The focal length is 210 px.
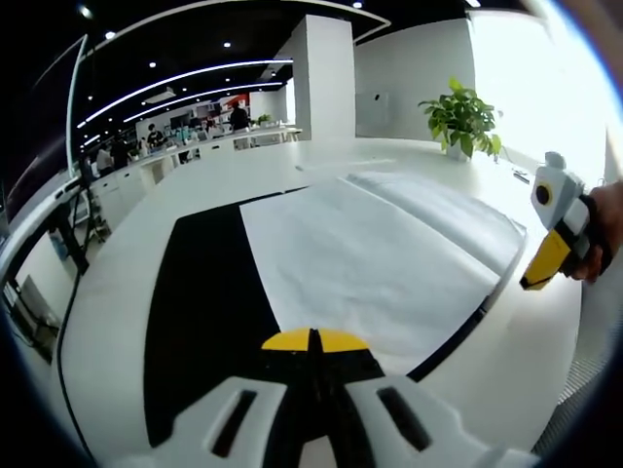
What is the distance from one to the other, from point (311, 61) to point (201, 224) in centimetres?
292.0

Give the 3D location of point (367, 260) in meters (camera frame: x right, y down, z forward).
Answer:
(0.047, 0.023, 0.176)

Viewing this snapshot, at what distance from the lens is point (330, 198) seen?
290mm

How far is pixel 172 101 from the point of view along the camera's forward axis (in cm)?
414.1

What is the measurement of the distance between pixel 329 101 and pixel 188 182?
8.816 feet

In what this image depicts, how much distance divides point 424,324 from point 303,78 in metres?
3.165

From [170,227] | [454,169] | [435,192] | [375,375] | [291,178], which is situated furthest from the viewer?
[454,169]

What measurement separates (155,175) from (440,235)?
119.69 inches

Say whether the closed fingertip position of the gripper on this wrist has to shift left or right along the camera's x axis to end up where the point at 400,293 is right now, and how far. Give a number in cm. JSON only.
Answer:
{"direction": "right", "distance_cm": 6.2}

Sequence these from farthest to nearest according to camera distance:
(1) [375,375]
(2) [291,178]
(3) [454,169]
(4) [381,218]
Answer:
1. (3) [454,169]
2. (2) [291,178]
3. (4) [381,218]
4. (1) [375,375]

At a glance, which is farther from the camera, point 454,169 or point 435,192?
point 454,169

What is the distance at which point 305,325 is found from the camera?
0.127 metres

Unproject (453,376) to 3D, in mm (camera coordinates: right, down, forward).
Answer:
(86, 88, 81)

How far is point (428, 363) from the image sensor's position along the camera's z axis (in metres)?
0.094

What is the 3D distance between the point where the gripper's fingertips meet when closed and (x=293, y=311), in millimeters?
29

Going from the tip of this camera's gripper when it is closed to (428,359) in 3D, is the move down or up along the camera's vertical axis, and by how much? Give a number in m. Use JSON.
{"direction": "down", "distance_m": 0.020}

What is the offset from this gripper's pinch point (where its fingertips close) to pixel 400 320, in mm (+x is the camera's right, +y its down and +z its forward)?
(55, 0, 6)

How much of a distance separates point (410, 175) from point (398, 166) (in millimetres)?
109

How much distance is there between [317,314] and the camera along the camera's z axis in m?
0.134

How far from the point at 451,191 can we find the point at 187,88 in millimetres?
7025

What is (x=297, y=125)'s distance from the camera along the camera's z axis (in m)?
2.881

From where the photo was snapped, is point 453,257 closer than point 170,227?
Yes

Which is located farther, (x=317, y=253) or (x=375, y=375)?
(x=317, y=253)

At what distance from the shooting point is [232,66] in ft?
12.015

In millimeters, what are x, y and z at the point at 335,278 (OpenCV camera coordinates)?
(17, 35, 162)

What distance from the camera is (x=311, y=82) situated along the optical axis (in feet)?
7.254

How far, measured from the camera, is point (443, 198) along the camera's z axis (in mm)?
278
